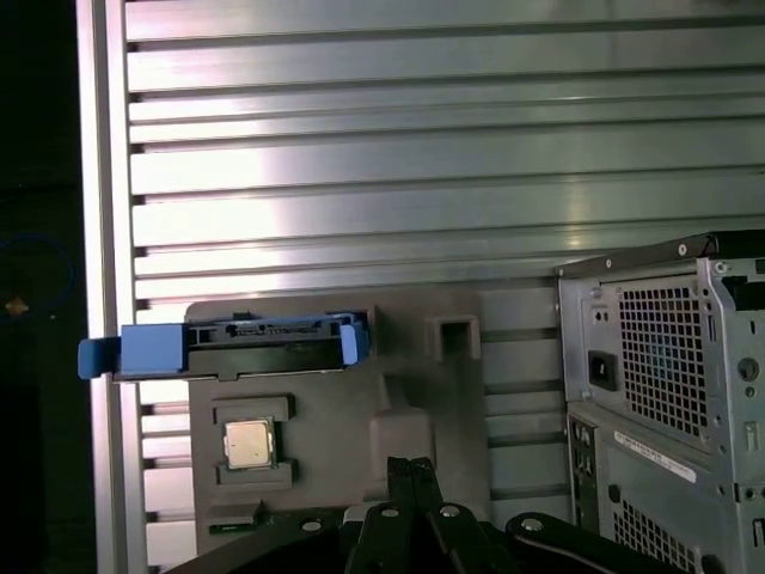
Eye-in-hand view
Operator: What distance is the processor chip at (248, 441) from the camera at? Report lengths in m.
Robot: 0.331 metres.
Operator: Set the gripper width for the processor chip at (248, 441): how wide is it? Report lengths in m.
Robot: 0.034 metres.
